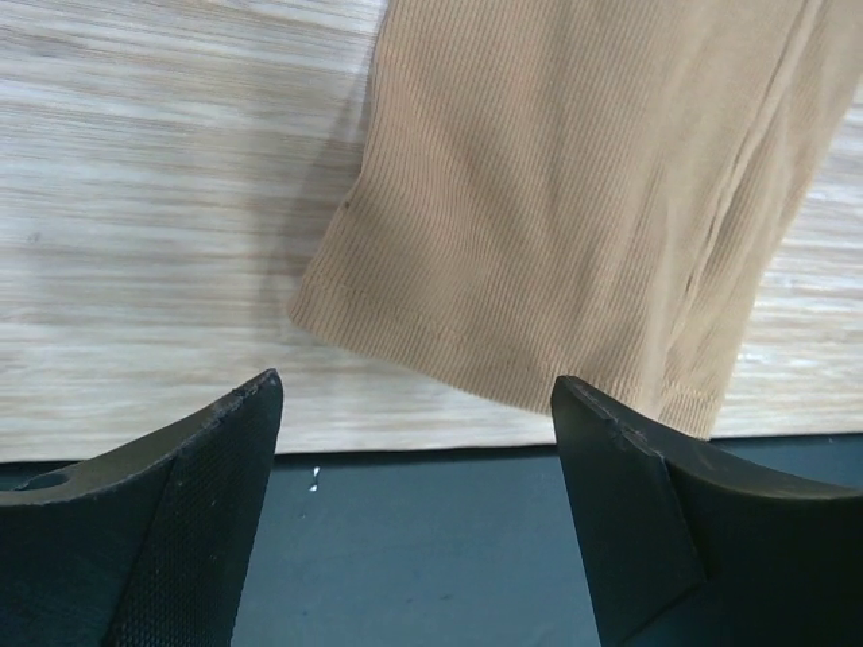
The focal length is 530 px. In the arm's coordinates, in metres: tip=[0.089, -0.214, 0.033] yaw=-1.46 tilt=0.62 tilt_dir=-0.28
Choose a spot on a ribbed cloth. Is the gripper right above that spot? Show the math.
Ribbed cloth: pixel (573, 201)
Going straight down, the gripper lands at: (400, 358)
Offset right in the image ~ 0.058 m
Offset up in the image ~ 0.049 m
Image right, in the arm's axes = (cos(yaw), sin(yaw)) = (cos(-1.46), sin(-1.46)) = (0.111, -0.994)
Image up, in the arm's axes = (-sin(yaw), cos(yaw)) = (0.994, 0.111)
Move = offset right * image right + offset up * image up = 0.058 * (0.111, -0.994) + 0.049 * (0.994, 0.111) = (0.055, -0.052) m
New position = tip + move = (0.089, -0.214) + (0.055, -0.052) = (0.144, -0.266) m
Length of the move = sqrt(0.055**2 + (-0.052)**2) = 0.076 m
Lined up (within 0.02 m)? 0.076 >= 0.02, so no
